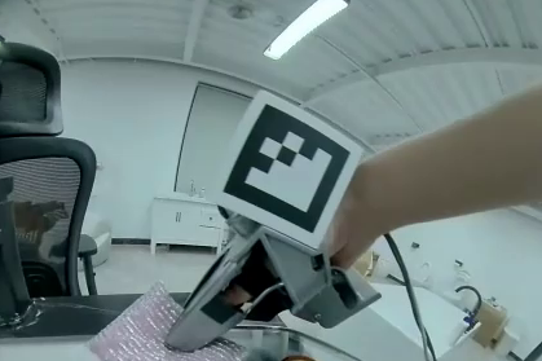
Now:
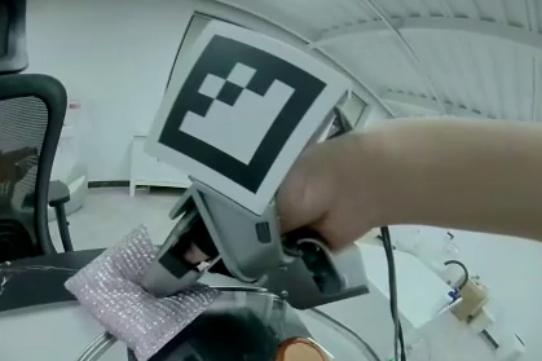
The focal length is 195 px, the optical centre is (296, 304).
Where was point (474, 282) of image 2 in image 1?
[490, 305]
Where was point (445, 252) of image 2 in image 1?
[457, 281]
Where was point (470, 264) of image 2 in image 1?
[482, 287]
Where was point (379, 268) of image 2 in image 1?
[391, 305]
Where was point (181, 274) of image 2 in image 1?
moved
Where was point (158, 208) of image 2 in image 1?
[177, 265]
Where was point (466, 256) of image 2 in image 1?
[477, 280]
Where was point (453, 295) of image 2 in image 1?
[469, 320]
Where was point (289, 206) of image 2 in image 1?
moved
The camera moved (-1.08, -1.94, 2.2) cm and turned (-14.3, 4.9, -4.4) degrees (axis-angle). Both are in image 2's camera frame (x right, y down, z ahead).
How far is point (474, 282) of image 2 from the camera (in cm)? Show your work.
Same point in image 1: (490, 305)
Lens distortion: too large to triangulate
Depth by eye ≈ 269.3 cm
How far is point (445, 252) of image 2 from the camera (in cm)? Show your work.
Same point in image 1: (457, 281)
Lens distortion: too large to triangulate
Depth by eye ≈ 347.8 cm
